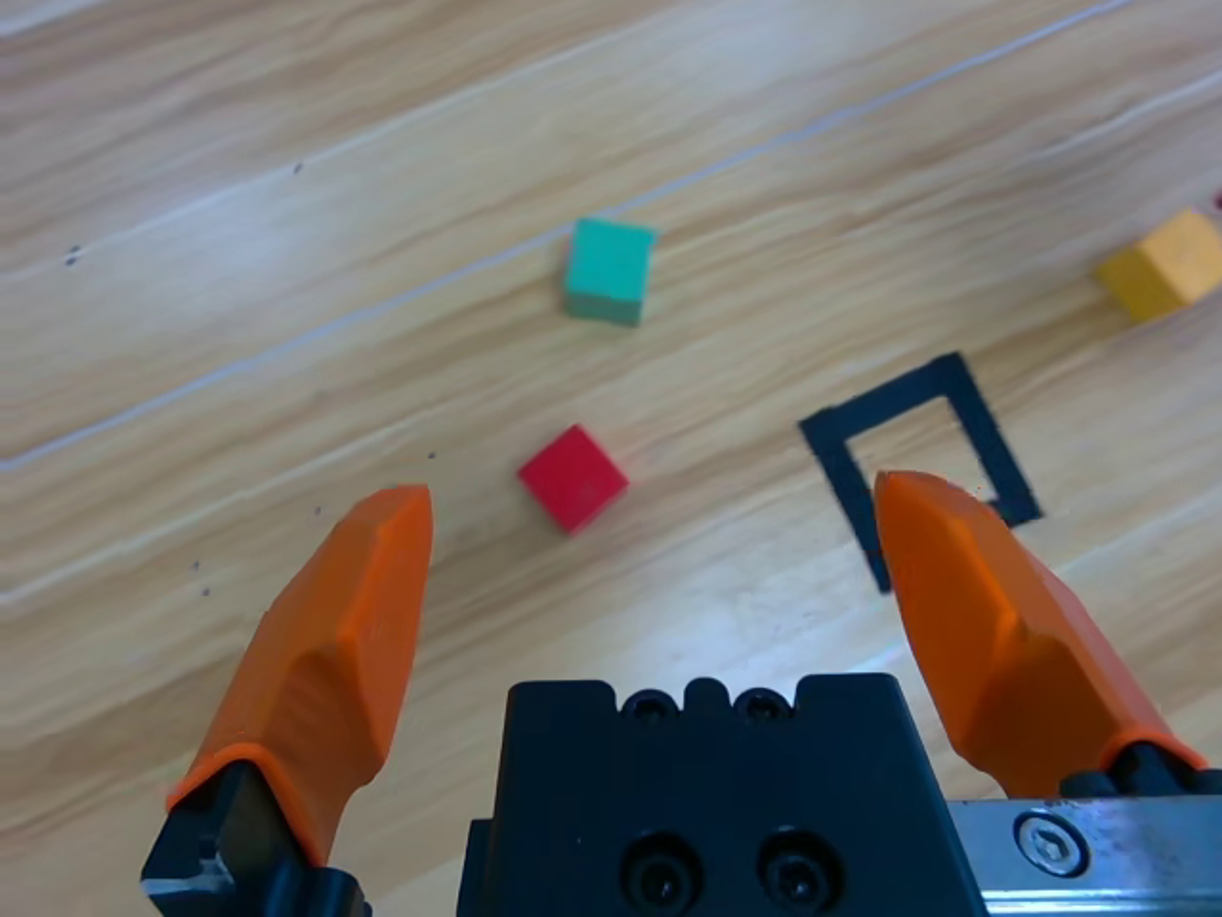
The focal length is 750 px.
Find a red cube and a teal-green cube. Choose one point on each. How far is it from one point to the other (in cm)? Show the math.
Red cube: pixel (569, 476), depth ~ 36.5 cm
Teal-green cube: pixel (608, 258), depth ~ 38.1 cm
Difference across the image ~ 11.2 cm
Depth difference = 38.1 - 36.5 = 1.6 cm
Straight-line distance = sqrt(difference across the image**2 + depth difference**2) = sqrt(11.2**2 + 1.6**2) = 11.3 cm
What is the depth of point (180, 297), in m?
0.417
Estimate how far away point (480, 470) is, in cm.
40.6
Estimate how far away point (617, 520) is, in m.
0.403
